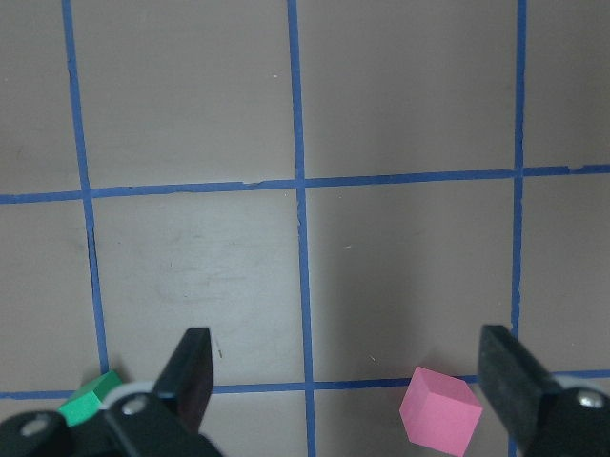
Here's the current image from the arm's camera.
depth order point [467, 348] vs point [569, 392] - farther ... Point [467, 348].
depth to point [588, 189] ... 19in.
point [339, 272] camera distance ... 20in.
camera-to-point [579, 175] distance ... 19in.
